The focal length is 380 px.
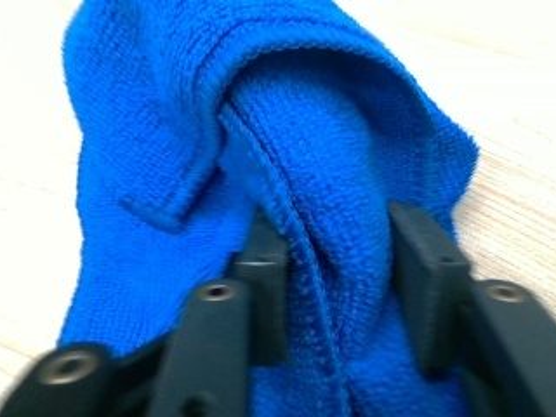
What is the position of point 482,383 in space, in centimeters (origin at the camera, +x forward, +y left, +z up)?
(6.1, -3.4, -2.9)

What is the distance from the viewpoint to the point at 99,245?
0.338 feet

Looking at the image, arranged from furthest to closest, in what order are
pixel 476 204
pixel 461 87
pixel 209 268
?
pixel 461 87
pixel 476 204
pixel 209 268

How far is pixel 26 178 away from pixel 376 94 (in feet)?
0.408

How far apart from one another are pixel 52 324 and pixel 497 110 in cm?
16.8

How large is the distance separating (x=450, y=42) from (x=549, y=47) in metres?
0.044

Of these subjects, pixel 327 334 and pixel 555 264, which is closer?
pixel 327 334

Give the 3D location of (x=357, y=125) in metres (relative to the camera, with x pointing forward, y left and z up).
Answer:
(0.091, -0.019, 0.020)

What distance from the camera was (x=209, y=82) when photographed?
0.270 ft

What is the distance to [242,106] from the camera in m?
0.084

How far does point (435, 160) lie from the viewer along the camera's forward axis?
9.6 cm

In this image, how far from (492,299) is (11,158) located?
162mm

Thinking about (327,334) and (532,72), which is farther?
(532,72)

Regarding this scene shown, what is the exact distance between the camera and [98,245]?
0.103 metres

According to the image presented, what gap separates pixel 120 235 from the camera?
0.343 feet

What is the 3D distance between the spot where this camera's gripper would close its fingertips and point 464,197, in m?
0.049

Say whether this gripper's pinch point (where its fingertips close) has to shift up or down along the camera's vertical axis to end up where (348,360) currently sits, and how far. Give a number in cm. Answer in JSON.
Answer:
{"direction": "down", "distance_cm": 2.6}

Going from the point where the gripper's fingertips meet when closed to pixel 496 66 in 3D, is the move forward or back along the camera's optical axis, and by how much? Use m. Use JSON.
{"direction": "forward", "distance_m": 0.044}

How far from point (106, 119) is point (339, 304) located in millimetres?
78

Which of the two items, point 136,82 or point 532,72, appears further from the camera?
point 532,72

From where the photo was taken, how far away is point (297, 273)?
0.261ft

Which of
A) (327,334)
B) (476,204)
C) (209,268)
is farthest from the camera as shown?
(476,204)

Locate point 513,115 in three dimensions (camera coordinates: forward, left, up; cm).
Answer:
(14.1, -9.2, 3.6)

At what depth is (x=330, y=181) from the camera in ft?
0.267

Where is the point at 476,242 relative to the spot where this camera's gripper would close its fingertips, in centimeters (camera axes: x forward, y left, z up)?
(0.3, -4.6, -0.4)

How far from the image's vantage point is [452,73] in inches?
6.09
